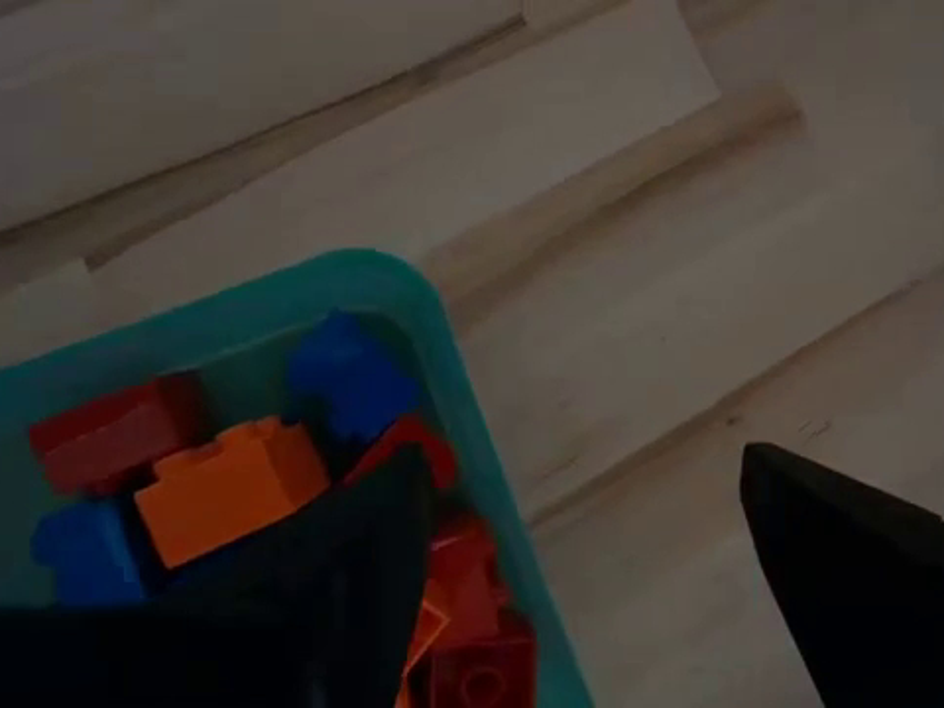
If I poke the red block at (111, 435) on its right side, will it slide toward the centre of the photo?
no
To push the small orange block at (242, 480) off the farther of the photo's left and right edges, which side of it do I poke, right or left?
left
